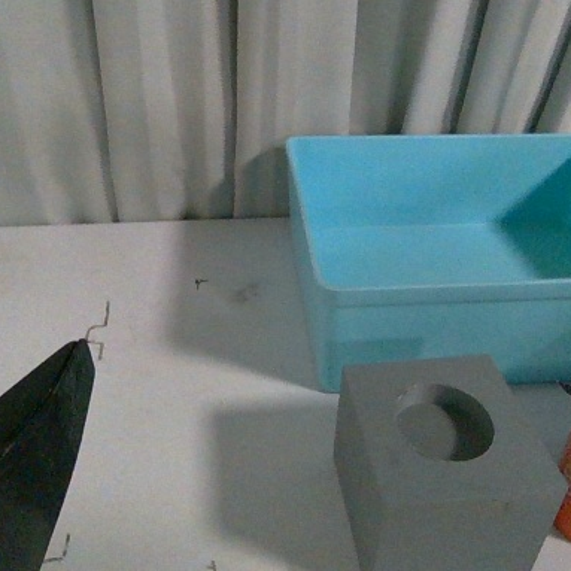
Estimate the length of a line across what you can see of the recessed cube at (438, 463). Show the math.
True size ≈ 12.4 cm
Endpoints: (336, 463), (553, 463)
Apparent size = 553 - 336 = 217 px
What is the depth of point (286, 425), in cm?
40.7
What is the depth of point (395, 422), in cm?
30.7
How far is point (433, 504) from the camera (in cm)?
27.0
